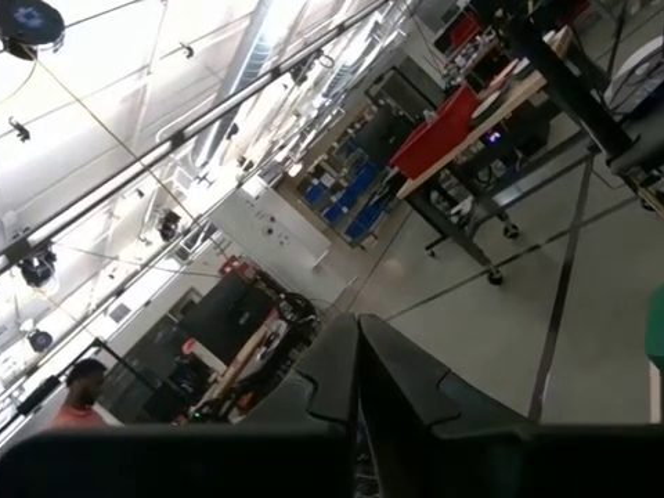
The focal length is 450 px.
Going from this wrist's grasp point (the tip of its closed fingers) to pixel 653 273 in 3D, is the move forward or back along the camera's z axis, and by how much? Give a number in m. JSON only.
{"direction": "forward", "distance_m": 2.070}

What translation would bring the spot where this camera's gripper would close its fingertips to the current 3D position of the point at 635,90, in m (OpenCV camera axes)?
(0.778, -0.430, 1.070)

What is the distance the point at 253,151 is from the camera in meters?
5.201

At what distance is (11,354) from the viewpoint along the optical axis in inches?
165.40

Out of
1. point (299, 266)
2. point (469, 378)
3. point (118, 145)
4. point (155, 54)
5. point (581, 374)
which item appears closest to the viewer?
point (581, 374)

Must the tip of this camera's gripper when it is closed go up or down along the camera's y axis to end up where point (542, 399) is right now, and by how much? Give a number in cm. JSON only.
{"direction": "down", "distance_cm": 68.5}

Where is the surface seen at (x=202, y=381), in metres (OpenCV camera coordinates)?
(-1.267, 1.292, 4.321)

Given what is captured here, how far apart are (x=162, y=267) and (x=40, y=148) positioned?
77.32 inches

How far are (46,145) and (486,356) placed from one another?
3312mm

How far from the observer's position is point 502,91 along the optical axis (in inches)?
101.85

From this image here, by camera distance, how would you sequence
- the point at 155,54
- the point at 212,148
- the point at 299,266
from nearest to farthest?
1. the point at 155,54
2. the point at 212,148
3. the point at 299,266

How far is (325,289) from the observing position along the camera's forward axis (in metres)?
5.670

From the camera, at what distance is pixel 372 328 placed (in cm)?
9.5

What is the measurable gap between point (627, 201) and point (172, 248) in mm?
4160

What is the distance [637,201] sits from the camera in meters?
2.705

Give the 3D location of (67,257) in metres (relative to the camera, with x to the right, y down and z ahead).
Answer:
(-2.688, 0.091, 4.426)

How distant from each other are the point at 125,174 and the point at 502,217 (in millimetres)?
2703

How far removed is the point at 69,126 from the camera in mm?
3201

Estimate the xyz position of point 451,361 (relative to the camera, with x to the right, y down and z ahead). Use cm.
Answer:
(78.9, 74.7, 298.6)

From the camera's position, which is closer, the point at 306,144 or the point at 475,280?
the point at 475,280

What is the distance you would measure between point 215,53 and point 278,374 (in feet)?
9.930

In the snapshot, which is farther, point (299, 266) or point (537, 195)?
point (299, 266)

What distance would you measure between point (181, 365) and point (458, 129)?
3.364 m

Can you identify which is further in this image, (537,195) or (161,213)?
(161,213)

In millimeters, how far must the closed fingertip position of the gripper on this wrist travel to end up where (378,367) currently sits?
28

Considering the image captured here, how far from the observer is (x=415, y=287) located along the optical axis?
4519mm

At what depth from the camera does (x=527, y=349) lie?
2487mm
